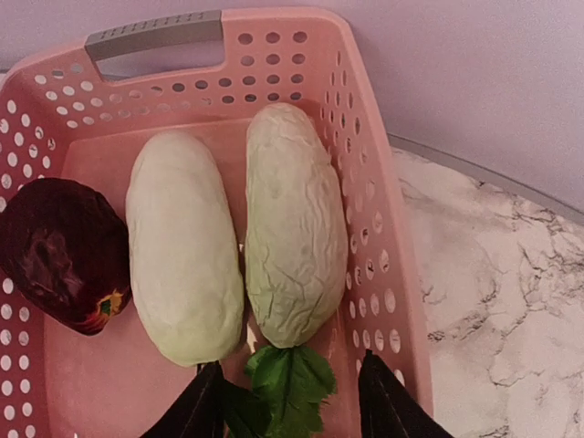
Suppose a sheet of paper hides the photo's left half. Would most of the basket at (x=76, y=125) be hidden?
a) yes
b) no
a

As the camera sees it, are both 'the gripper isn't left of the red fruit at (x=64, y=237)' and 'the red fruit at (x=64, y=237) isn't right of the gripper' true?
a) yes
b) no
a

